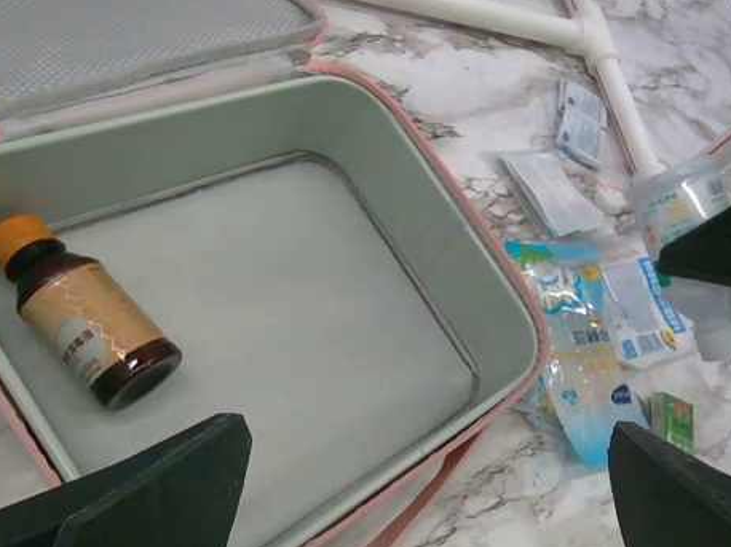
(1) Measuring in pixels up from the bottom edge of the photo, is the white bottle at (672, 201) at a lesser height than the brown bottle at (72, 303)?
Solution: No
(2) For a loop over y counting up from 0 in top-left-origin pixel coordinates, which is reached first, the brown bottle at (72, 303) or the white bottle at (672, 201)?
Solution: The white bottle
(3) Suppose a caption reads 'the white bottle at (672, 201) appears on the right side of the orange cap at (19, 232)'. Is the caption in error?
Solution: No
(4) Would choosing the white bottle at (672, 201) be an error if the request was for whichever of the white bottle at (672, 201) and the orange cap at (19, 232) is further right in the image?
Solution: No
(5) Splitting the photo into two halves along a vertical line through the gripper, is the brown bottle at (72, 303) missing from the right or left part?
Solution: Right
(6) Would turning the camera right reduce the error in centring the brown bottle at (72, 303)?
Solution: No
